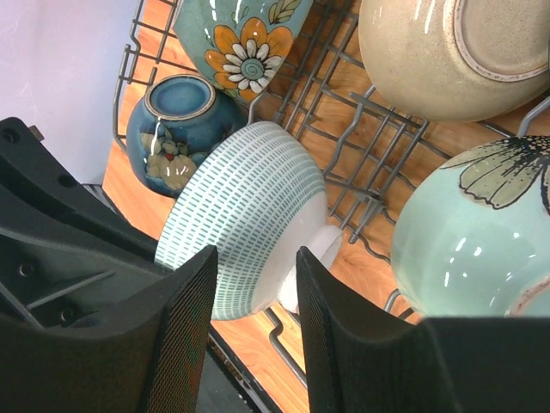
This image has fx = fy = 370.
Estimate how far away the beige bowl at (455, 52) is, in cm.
17.3
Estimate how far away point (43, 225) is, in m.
0.156
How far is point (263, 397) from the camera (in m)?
0.382
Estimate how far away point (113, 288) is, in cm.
16.7
